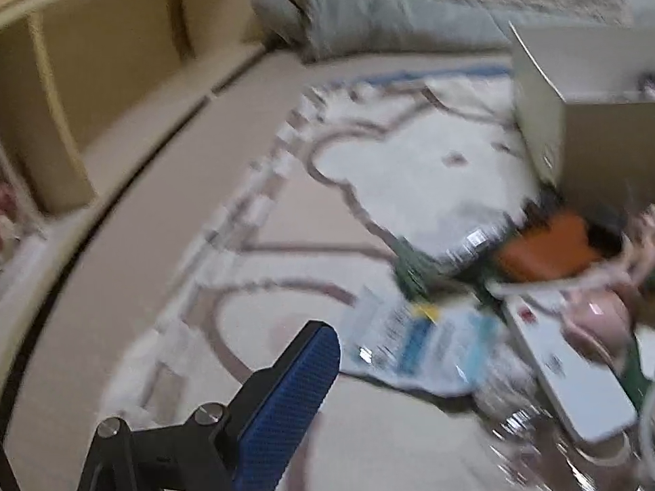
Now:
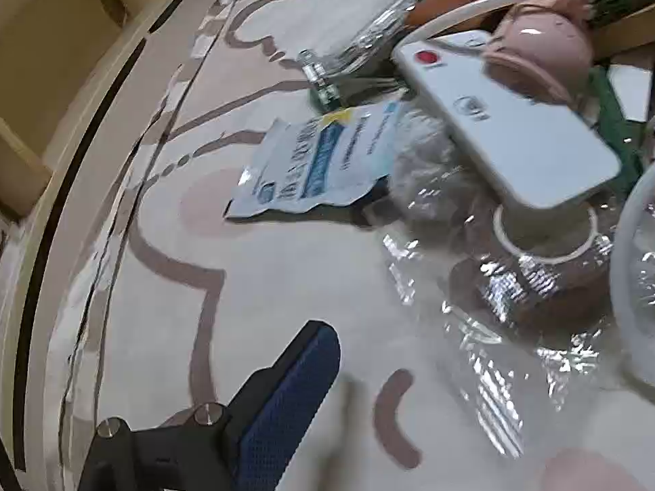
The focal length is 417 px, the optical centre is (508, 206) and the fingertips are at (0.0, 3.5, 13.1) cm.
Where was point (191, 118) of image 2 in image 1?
[273, 240]
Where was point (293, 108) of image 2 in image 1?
[378, 279]
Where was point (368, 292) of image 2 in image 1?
[453, 461]
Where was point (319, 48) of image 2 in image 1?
[400, 223]
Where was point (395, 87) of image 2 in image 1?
[467, 292]
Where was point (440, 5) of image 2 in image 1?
[529, 254]
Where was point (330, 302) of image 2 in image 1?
[420, 462]
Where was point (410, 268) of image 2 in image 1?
[486, 450]
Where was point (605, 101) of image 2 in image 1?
[631, 354]
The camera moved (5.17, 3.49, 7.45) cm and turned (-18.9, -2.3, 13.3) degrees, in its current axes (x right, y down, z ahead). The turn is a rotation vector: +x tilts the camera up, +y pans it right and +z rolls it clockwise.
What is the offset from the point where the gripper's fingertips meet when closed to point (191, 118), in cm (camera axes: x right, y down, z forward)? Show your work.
In image 1: (273, 240)
Lens distortion: too large to triangulate
Estimated depth ~ 23.2 cm
Right of the camera ~ -22.9 cm
Down from the camera ~ -6.4 cm
Offset = (right, down, depth) - fingertips = (-22.9, -6.4, 23.2) - (0.0, 3.5, 13.1) = (-22.9, -9.9, 10.1) cm
Between the fingers? no
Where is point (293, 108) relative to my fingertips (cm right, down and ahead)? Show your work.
In image 1: (378, 279)
Lens distortion: too large to triangulate
Estimated depth ~ 21.8 cm
Right of the camera ~ -12.7 cm
Down from the camera ~ -5.8 cm
Offset = (right, down, depth) - fingertips = (-12.7, -5.8, 21.8) - (0.0, 3.5, 13.1) = (-12.7, -9.3, 8.7) cm
Between the fingers? no
